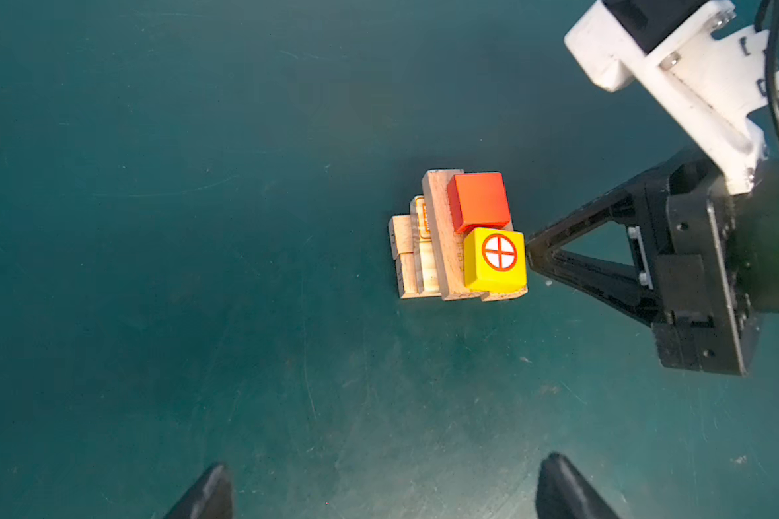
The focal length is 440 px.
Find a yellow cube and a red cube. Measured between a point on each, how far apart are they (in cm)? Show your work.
Yellow cube: pixel (495, 260), depth ≈ 24.1 cm
Red cube: pixel (479, 201), depth ≈ 25.6 cm
Offset in the image plane ≈ 3.1 cm
Depth offset = 25.6 − 24.1 = 1.5 cm
Distance = √(offset in the image plane² + depth offset²) = √(3.1² + 1.5²) = 3.4 cm
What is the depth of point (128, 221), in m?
0.268
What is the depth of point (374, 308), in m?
0.282
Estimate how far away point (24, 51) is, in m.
0.290
